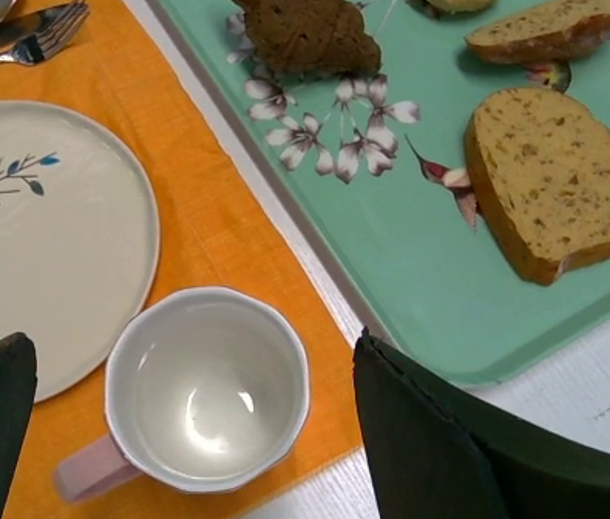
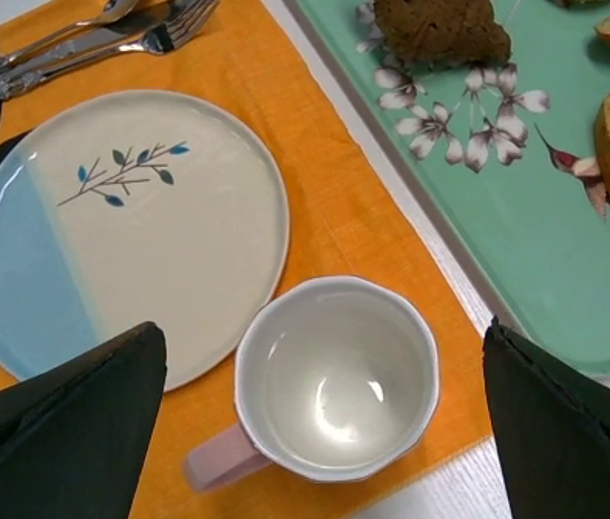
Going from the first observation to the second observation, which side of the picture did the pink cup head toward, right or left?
right

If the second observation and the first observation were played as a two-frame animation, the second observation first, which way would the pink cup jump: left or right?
left

